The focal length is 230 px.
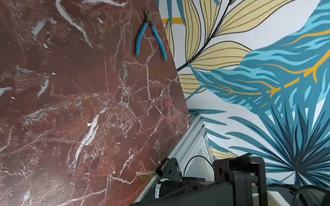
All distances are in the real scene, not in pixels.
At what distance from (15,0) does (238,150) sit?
2.342ft

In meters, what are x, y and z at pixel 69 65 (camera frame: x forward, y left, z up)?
(0.395, 0.166, 0.059)

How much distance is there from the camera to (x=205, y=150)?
0.809 meters

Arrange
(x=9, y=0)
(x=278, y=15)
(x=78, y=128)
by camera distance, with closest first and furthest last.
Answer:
(x=9, y=0) < (x=78, y=128) < (x=278, y=15)

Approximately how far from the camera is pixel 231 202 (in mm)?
163

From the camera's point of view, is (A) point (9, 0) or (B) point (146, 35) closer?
(A) point (9, 0)

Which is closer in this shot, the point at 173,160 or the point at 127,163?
the point at 127,163

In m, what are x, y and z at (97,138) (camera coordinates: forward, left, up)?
(0.424, 0.130, -0.065)

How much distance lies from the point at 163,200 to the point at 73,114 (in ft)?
0.909

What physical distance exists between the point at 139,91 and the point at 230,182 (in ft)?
1.311

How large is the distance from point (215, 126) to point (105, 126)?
0.457 meters

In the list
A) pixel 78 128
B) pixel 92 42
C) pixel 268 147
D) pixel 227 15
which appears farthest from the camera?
pixel 268 147

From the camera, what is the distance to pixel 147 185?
53.1 centimetres

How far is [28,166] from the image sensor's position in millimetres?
314

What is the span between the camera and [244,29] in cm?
62.6

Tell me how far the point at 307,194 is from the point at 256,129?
54.7 cm

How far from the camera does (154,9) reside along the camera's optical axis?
2.060ft

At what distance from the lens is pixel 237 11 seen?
24.36 inches

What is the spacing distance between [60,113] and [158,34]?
13.90 inches

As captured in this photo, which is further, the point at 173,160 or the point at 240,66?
the point at 240,66

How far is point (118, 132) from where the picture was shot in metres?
0.472

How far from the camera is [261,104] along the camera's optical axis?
684 mm

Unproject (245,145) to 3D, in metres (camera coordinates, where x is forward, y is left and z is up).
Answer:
(0.770, -0.264, -0.136)
